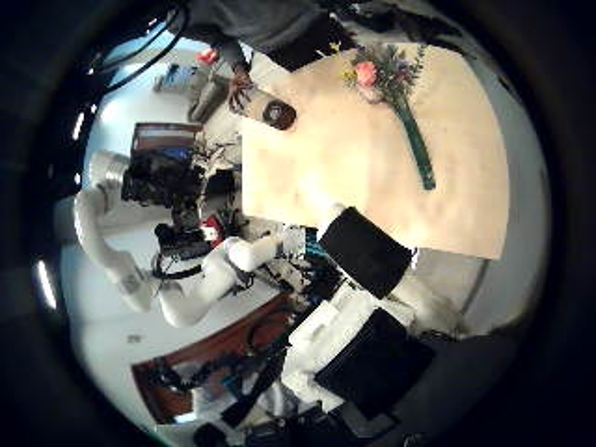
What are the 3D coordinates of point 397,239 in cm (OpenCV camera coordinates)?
(31.9, 5.8, 36.8)

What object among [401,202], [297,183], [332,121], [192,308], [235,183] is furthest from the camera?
[235,183]

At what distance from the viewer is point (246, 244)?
47.3cm

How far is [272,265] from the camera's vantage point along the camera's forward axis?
1930 millimetres

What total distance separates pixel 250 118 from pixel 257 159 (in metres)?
0.301

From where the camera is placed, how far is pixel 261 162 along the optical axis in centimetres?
69.1

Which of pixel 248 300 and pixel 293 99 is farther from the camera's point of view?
pixel 248 300

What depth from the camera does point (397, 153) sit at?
0.327 m

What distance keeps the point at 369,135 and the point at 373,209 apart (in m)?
0.238

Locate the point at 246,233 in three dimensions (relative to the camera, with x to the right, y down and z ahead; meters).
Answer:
(-0.760, 0.218, 2.207)

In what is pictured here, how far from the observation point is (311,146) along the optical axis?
1.638ft

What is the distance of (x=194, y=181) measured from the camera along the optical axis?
202 mm

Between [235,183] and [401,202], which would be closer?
[401,202]

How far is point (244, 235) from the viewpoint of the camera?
2.257 meters

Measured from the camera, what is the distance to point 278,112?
436 millimetres

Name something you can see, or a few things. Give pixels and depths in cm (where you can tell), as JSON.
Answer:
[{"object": "bouquet", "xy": [395, 99]}, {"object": "dark vase", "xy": [278, 116], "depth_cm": 44.6}]

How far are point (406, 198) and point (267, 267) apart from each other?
1838 millimetres

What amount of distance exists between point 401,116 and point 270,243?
0.601 m
